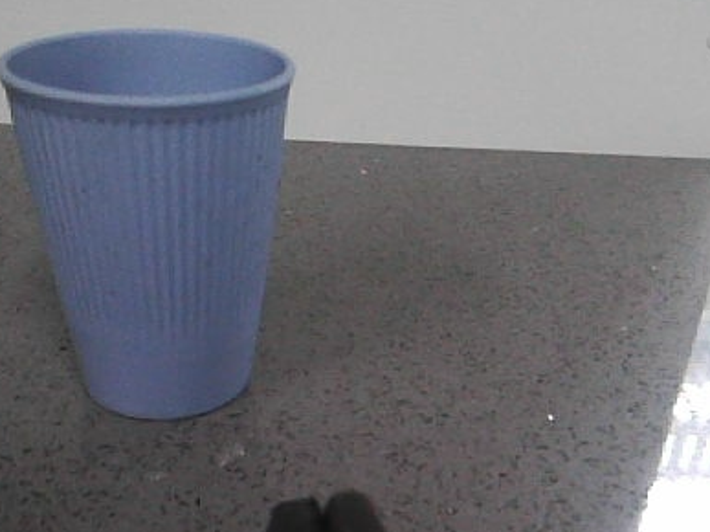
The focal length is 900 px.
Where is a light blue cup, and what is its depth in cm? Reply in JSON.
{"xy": [144, 221], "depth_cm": 24.6}
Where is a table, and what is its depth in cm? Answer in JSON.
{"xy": [509, 432], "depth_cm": 29.1}
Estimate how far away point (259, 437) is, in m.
0.284
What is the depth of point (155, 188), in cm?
24.1
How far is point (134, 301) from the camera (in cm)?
26.1
